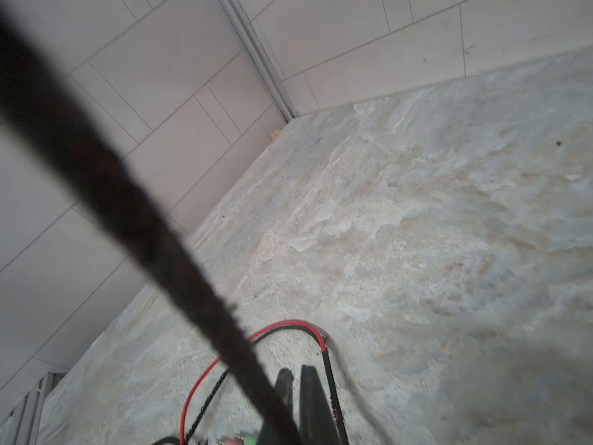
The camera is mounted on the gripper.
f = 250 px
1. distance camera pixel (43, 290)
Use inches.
17.3 in.
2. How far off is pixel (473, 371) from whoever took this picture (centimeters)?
It's 14.5 cm away.
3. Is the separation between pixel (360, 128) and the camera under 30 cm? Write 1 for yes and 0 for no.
0
